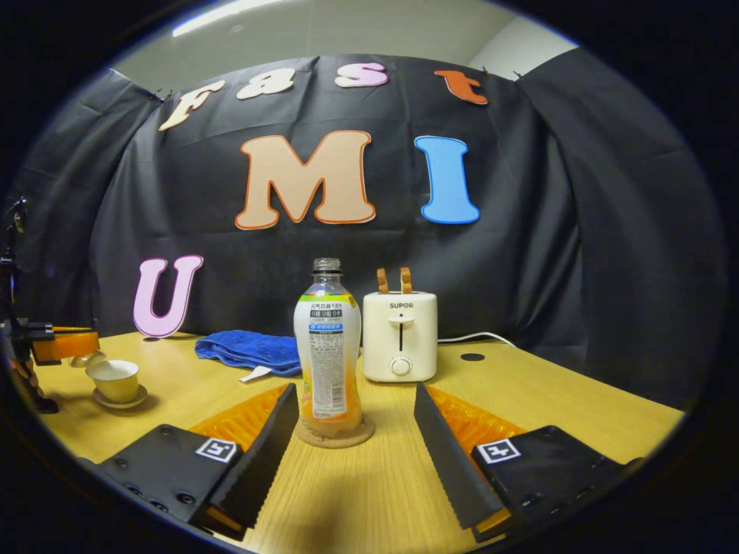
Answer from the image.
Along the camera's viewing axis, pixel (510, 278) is 0.62 m out.
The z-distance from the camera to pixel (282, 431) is 0.10 m.
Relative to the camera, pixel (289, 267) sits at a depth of 0.65 m.
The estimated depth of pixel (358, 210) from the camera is 0.63 m.
